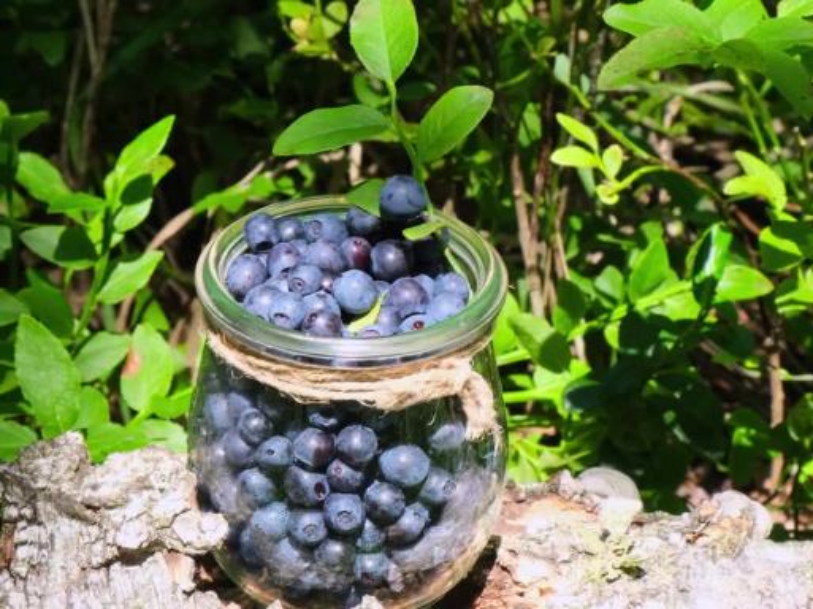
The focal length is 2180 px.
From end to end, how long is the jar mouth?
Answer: 2.7 inches.
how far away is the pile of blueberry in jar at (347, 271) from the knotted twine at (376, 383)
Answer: 1.2 inches.
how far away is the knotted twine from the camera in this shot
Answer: 19.2 inches.
